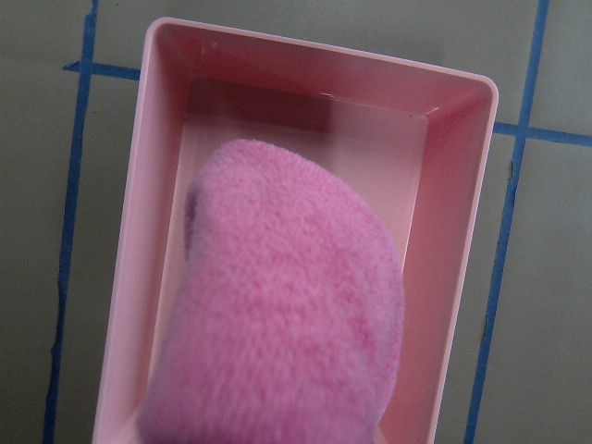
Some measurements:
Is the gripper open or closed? Can't tell, no gripper visible
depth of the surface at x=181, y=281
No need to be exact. 0.39 metres
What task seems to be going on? A fluffy pink item seems to be being put into or taken out of a pink bin.
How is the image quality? The photo is dim and a bit grainy, with some blur on the fluffy item.
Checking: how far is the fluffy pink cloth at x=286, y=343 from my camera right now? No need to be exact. 0.12 metres
